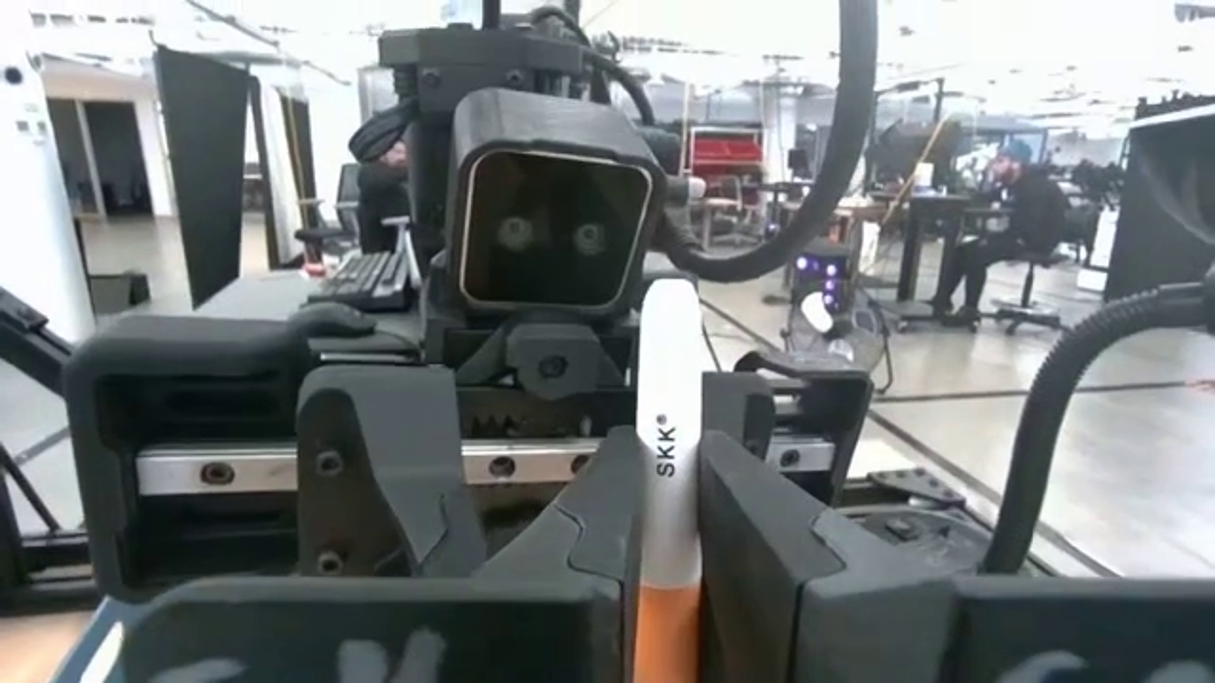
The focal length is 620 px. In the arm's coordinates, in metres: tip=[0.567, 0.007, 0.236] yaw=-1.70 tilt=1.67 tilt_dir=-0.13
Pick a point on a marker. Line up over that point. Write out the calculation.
Marker: pixel (669, 357)
Spot straight below the gripper: (668, 448)
Error right in the picture ≈ -0.002 m
Error up in the picture ≈ -0.002 m
Picture right, in the arm's axes = (cos(yaw), sin(yaw)) = (cos(-1.70), sin(-1.70)) = (-0.129, -0.992)
Picture up, in the arm's axes = (-sin(yaw), cos(yaw)) = (0.992, -0.129)
Move = error right * picture right + error up * picture up = -0.002 * (-0.129, -0.992) + (-0.002) * (0.992, -0.129) = (-0.002, 0.002) m
New position = tip + move = (0.567, 0.007) + (-0.002, 0.002) = (0.565, 0.009) m
Length of the move = sqrt((-0.002)^2 + 0.002^2) = 0.003 m
Lined up already (within 0.02 m)? 0.003 < 0.02, so yes
